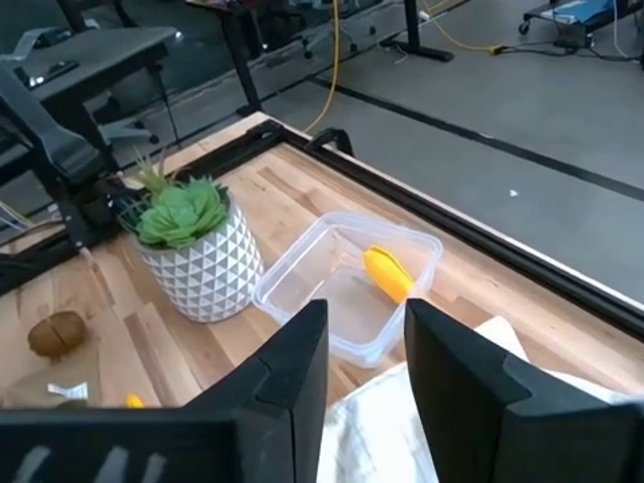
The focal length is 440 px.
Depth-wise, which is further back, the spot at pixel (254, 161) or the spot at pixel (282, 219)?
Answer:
the spot at pixel (254, 161)
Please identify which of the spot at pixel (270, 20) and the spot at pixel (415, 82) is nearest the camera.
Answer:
the spot at pixel (415, 82)
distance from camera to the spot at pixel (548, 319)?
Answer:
0.45 m
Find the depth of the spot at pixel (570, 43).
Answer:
2.88 m
